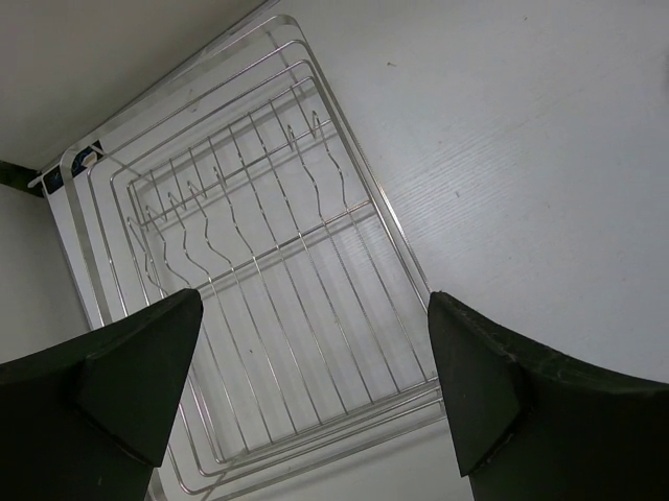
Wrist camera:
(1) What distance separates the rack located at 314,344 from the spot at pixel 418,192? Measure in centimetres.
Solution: 20.5cm
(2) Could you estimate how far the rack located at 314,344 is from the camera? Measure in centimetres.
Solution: 46.0cm
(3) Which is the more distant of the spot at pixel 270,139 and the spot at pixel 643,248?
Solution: the spot at pixel 270,139
